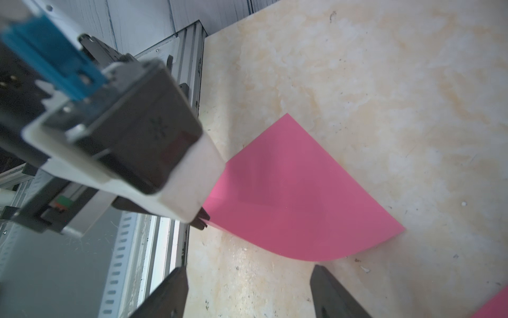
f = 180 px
Q: In the real world, how wide is the pink paper at pixel (284,199) in mm? Roughly is fine.
A: 176 millimeters
Q: What's the distance to the pink paper at pixel (284,199) from the camera position in mm? Roughly is fine.
A: 220 millimeters
